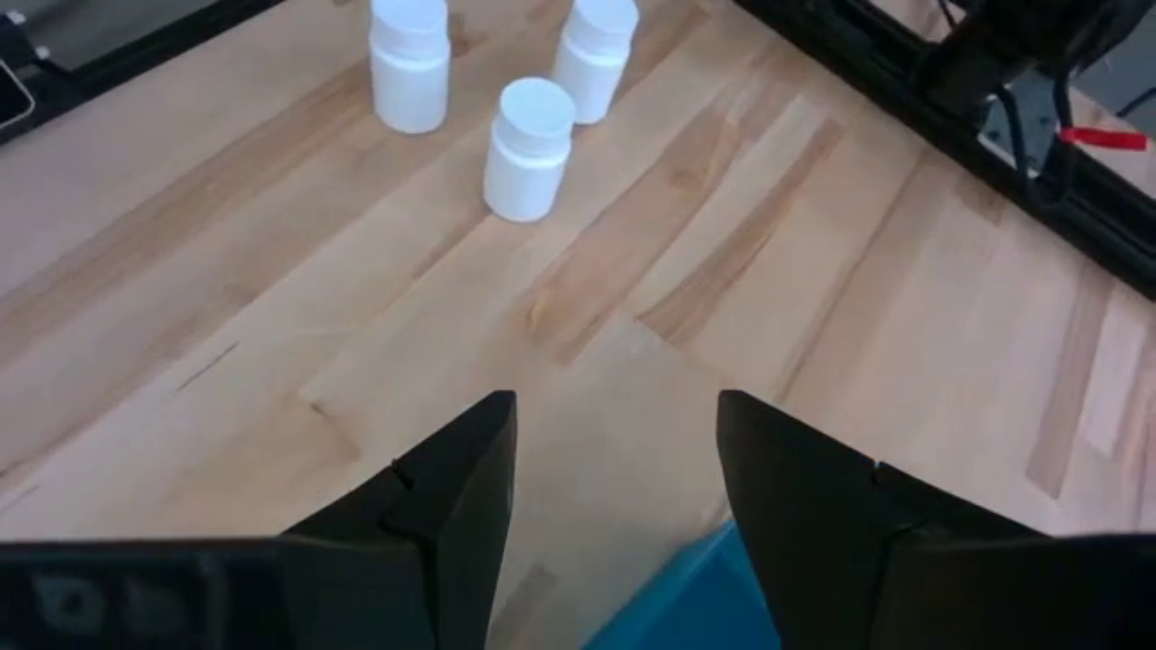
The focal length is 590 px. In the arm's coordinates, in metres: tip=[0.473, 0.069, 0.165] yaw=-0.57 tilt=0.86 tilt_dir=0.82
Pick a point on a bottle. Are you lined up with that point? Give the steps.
Bottle: at (403, 53)
Where the gripper would land if it went straight down: (518, 542)
Offset right in the picture ~ -0.074 m
Offset up in the picture ~ 0.216 m
Picture right, in the arm's axes = (cos(yaw), sin(yaw)) = (cos(-0.57), sin(-0.57)) = (0.842, -0.540)
Picture up, in the arm's axes = (-sin(yaw), cos(yaw)) = (0.540, 0.842)
Move = offset right * picture right + offset up * picture up = -0.074 * (0.842, -0.540) + 0.216 * (0.540, 0.842) = (0.054, 0.222) m
Goal = tip + move = (0.473, 0.069) + (0.054, 0.222) = (0.527, 0.291) m
Length of the move = sqrt(0.054**2 + 0.222**2) = 0.228 m
Lined up (within 0.02 m)? 0.228 >= 0.02, so no
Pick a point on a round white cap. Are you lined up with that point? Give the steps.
Round white cap: at (535, 105)
Where the gripper would land if it went straight down: (518, 542)
Offset right in the picture ~ -0.010 m (as if seen from straight overhead; perspective puts the point's pixel right of the landing spot)
Offset up in the picture ~ 0.182 m
Picture right, in the arm's axes = (cos(yaw), sin(yaw)) = (cos(-0.57), sin(-0.57)) = (0.842, -0.540)
Picture up, in the arm's axes = (-sin(yaw), cos(yaw)) = (0.540, 0.842)
Move = offset right * picture right + offset up * picture up = -0.010 * (0.842, -0.540) + 0.182 * (0.540, 0.842) = (0.090, 0.159) m
Goal = tip + move = (0.473, 0.069) + (0.090, 0.159) = (0.563, 0.228) m
Length of the move = sqrt(0.090**2 + 0.159**2) = 0.183 m
Lined up (within 0.02 m)? 0.183 >= 0.02, so no
